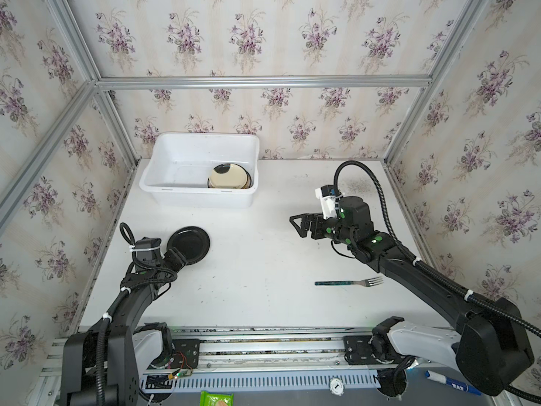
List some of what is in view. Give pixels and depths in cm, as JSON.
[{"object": "cream plate with black patch", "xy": [225, 176], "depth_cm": 110.3}, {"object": "white plastic bin", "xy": [175, 173], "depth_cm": 119.0}, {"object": "fork with green handle", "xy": [372, 281], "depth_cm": 87.2}]
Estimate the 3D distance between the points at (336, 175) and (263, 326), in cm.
48.7
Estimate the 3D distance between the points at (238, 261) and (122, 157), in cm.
70.4
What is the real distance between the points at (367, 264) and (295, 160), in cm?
72.1
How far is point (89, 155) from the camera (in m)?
0.960
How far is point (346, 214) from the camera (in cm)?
63.8
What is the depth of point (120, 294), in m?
0.555
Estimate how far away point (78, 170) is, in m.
0.902
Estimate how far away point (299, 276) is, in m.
0.892
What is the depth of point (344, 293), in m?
0.863
